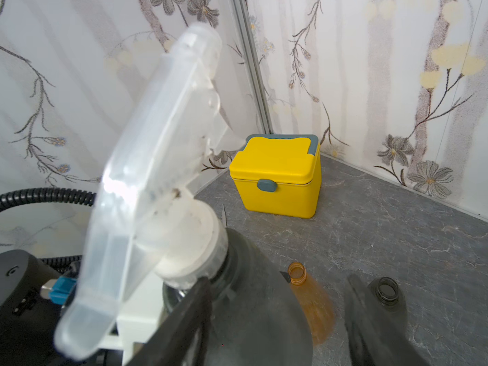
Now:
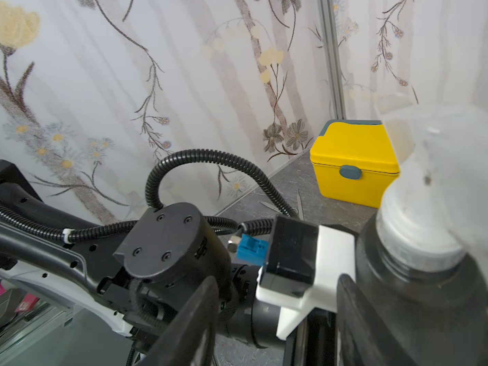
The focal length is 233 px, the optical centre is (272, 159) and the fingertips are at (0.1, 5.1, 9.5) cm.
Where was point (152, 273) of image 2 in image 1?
out of view
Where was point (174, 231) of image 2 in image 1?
out of view
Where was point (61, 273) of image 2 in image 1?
out of view
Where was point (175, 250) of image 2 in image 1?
out of view
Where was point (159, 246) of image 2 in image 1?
out of view
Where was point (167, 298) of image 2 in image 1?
out of view
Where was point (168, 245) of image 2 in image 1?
out of view
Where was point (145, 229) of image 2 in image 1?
out of view
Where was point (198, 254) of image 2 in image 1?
[21, 309]
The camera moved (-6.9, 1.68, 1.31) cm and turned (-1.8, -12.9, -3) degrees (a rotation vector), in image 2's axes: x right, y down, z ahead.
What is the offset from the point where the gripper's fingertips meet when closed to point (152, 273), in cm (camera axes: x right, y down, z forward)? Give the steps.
In image 1: out of view, so can't triangulate
Estimated depth ≈ 14.6 cm
Right of the camera ≈ -7.5 cm
Down from the camera ≈ 6.7 cm
Offset = (right, down, depth) − fingertips = (-7.5, 6.7, 14.6) − (0.1, 5.1, 9.5) = (-7.6, 1.6, 5.1) cm
Would the fingertips close on that exact spot? no
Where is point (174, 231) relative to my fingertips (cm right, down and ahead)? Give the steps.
In image 1: out of view, so can't triangulate
Estimated depth ≈ 16.3 cm
Right of the camera ≈ -6.9 cm
Down from the camera ≈ 4.7 cm
Offset = (right, down, depth) − fingertips = (-6.9, 4.7, 16.3) − (0.1, 5.1, 9.5) = (-7.0, -0.4, 6.8) cm
Would the fingertips close on that exact spot? no
